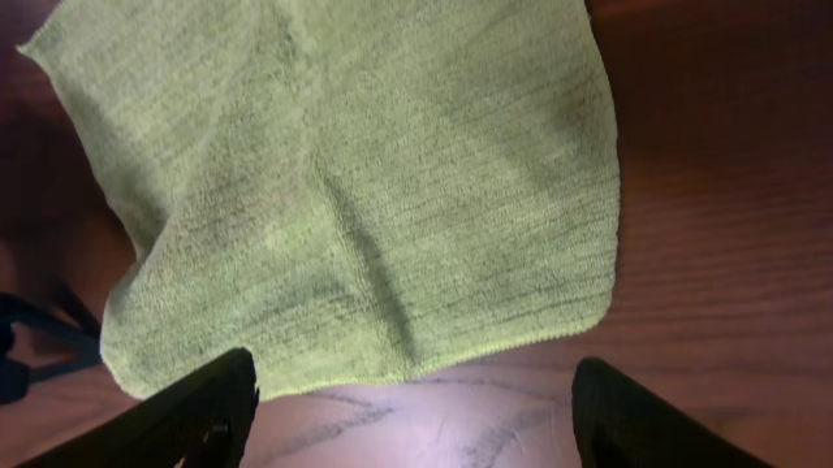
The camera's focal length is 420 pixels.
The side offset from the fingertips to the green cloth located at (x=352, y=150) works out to 3.2 cm left.
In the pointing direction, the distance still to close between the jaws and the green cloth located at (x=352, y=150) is 14.6 cm.
